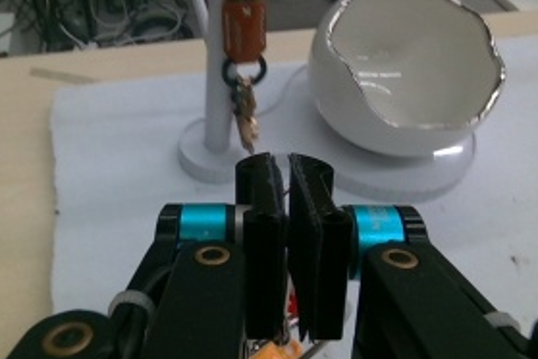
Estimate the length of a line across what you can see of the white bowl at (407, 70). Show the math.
True size ~ 13.1 cm
Edges: (348, 140), (455, 1)
Apparent size = sqrt((455 - 348)**2 + (140 - 1)**2) = 175 px
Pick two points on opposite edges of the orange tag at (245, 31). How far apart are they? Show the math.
True size ~ 2.2 cm
Edges: (224, 31), (265, 31)
Apparent size = 265 - 224 = 41 px
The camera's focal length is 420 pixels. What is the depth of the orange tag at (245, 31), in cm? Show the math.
Depth = focal length * true size / apparent size = 420 * 2.2 / 41 = 22.5 cm
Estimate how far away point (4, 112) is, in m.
0.37
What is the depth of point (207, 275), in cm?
6.5
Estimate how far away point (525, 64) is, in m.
0.46
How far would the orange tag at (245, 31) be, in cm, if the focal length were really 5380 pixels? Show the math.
Depth = focal length * true size / apparent size = 5380 * 2.2 / 41 = 288.7 cm
